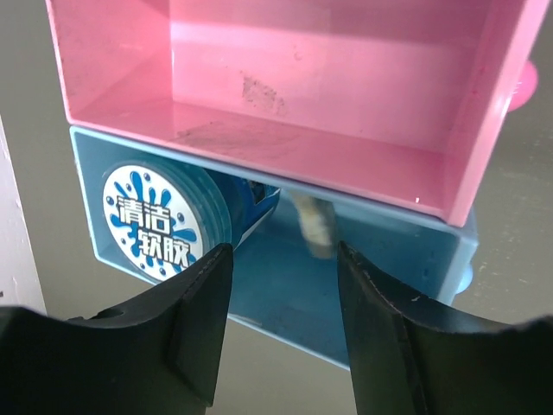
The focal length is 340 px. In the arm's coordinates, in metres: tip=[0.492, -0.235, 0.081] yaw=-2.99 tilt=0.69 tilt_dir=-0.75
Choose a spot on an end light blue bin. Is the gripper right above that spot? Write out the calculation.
End light blue bin: at (285, 289)
Going straight down, the gripper lands at: (312, 225)
Offset right in the picture ≈ -0.008 m
Offset up in the picture ≈ -0.032 m
Picture right, in the arm's axes = (cos(yaw), sin(yaw)) = (cos(-2.99), sin(-2.99)) = (-0.989, -0.151)
Picture up, in the arm's axes = (-sin(yaw), cos(yaw)) = (0.151, -0.989)
Move = offset right * picture right + offset up * picture up = -0.008 * (-0.989, -0.151) + (-0.032) * (0.151, -0.989) = (0.003, 0.033) m
Goal = tip + move = (0.492, -0.235) + (0.003, 0.033) = (0.495, -0.202) m
Length of the move = sqrt(0.003^2 + 0.033^2) = 0.033 m
Lined up (within 0.02 m)? 0.033 >= 0.02, so no
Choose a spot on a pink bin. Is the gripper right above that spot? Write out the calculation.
Pink bin: at (377, 99)
Going straight down, the gripper lands at: (312, 225)
Offset right in the picture ≈ 0.024 m
Offset up in the picture ≈ 0.062 m
Picture right, in the arm's axes = (cos(yaw), sin(yaw)) = (cos(-2.99), sin(-2.99)) = (-0.989, -0.151)
Picture up, in the arm's axes = (-sin(yaw), cos(yaw)) = (0.151, -0.989)
Move = offset right * picture right + offset up * picture up = 0.024 * (-0.989, -0.151) + 0.062 * (0.151, -0.989) = (-0.014, -0.065) m
Goal = tip + move = (0.492, -0.235) + (-0.014, -0.065) = (0.478, -0.300) m
Length of the move = sqrt((-0.014)^2 + (-0.065)^2) = 0.066 m
Lined up (within 0.02 m)? 0.066 >= 0.02, so no
